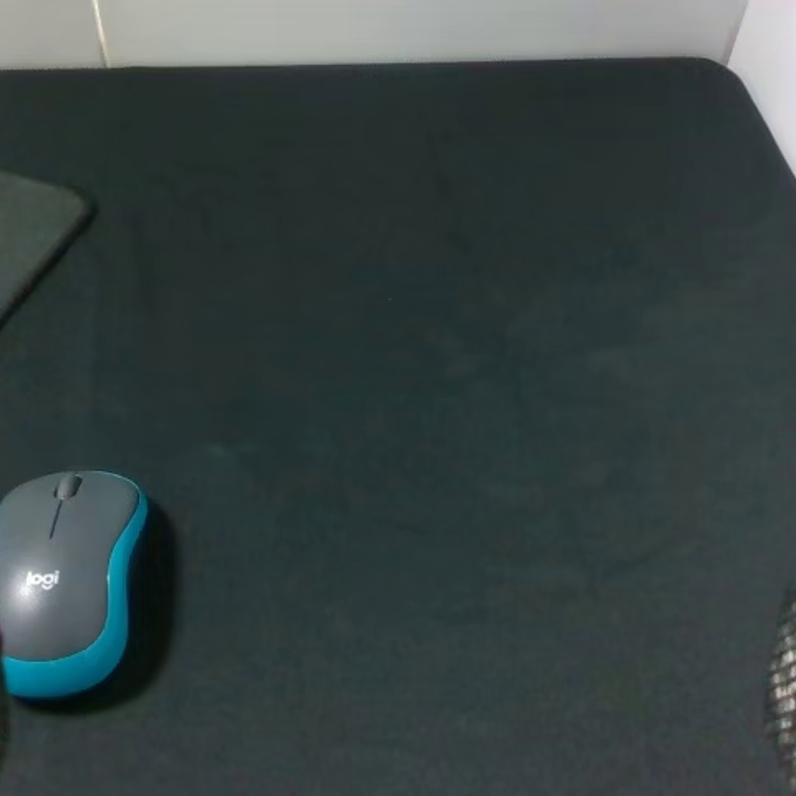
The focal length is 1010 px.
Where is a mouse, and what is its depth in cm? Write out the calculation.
Position in the image: (65, 529)
Opposite edges: (39, 699), (74, 471)
Size in the image = sqrt((74 - 39)^2 + (699 - 471)^2) = 231 px
Actual size ≈ 8.9 cm
Depth = focal length * actual size / size in the image = 1010 * 8.9 / 231 = 38.9 cm
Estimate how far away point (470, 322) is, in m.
0.500
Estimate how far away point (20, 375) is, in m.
0.470
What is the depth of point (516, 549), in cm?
41.7
